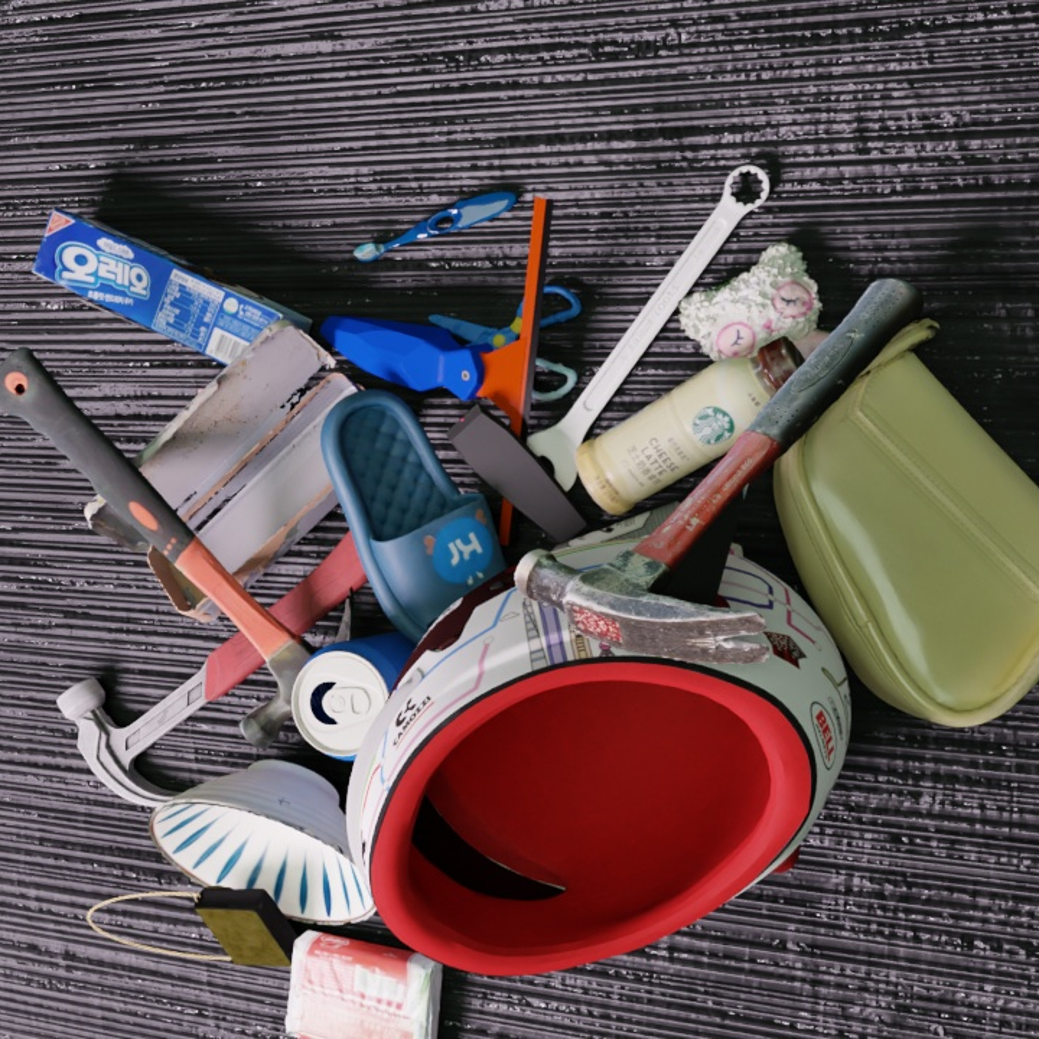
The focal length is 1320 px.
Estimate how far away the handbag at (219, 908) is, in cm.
103.1
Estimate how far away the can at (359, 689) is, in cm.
92.8
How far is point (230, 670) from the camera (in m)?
1.01
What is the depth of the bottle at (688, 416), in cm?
88.7
